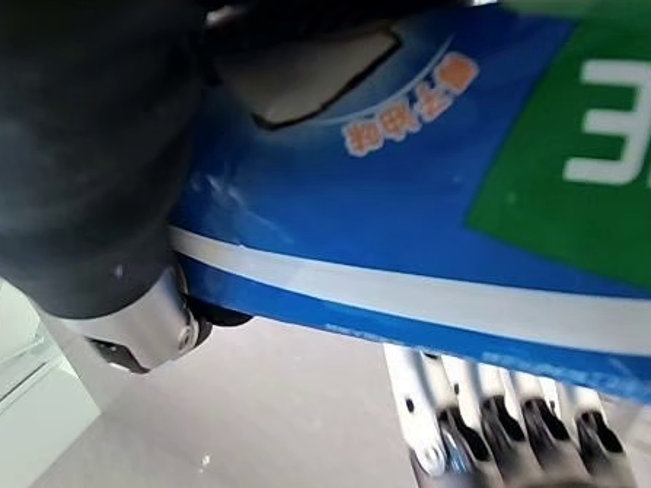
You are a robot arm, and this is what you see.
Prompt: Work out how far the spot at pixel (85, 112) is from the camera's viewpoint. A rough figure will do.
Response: About 64 mm.

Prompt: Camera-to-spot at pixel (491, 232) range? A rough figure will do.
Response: About 77 mm.

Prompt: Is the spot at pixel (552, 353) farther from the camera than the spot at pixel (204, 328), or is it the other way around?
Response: The spot at pixel (204, 328).

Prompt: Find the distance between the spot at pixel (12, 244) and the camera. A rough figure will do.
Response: About 76 mm.

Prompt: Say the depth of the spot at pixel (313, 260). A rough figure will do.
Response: About 91 mm.

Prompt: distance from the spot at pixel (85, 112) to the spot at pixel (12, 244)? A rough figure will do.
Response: About 31 mm.

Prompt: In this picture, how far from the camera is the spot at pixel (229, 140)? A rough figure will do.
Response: About 93 mm.

